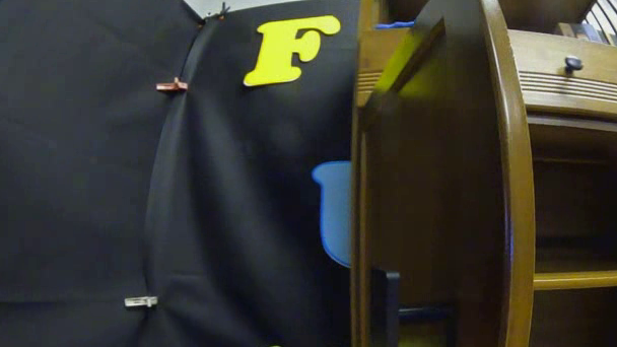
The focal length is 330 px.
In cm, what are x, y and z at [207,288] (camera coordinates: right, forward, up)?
(-30.9, 86.3, -35.9)

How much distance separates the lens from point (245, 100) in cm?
99.9

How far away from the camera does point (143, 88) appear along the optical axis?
0.878 metres

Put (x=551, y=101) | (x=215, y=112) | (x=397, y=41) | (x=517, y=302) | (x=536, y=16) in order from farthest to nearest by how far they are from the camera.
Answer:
(x=215, y=112) → (x=536, y=16) → (x=397, y=41) → (x=551, y=101) → (x=517, y=302)

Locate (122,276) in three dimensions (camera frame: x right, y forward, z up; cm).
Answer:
(-51.9, 73.4, -27.2)

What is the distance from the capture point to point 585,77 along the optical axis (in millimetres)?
307

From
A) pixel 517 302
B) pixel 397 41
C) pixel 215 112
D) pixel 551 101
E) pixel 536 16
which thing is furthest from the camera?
pixel 215 112

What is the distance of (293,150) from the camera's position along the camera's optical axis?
0.924 metres

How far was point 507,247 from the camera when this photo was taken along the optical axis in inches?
4.11

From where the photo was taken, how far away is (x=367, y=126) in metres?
0.395

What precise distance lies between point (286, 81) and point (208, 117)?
270 mm

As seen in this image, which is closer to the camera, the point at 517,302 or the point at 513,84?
the point at 517,302

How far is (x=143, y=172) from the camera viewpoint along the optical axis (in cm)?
87.5

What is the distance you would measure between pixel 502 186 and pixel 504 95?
0.154 feet

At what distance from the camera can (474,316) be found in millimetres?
115

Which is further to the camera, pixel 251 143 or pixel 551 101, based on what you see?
pixel 251 143

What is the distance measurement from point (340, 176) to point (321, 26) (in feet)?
2.061

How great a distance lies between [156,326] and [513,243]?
981mm

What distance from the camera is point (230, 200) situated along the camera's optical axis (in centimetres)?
92.0

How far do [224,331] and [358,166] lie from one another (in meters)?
0.739

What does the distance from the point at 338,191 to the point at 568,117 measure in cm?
61.3

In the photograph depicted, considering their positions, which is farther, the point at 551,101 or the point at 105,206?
the point at 105,206

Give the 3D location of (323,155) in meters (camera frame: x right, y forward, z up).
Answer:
(0.039, 0.904, 0.056)
